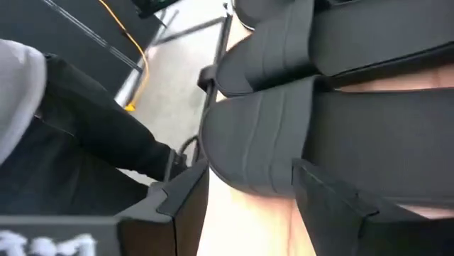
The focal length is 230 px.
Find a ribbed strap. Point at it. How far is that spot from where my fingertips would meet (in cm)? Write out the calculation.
Where the fingertips would meet: pixel (250, 168), depth: about 10.9 cm
Ribbed strap: pixel (276, 139), depth: about 20.3 cm
Ahead = object depth - fingertip depth = 20.3 - 10.9 = 9.4 cm
Right of the fingertips: about 3.2 cm
Down from the fingertips: about -1.0 cm
Straight-line distance = sqrt(ahead^2 + right^2 + down^2) = sqrt(9.4^2 + 3.2^2 + (-1.0)^2) = 10.0 cm
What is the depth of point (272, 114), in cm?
21.6
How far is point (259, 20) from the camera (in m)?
0.304
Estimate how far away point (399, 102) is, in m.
0.188
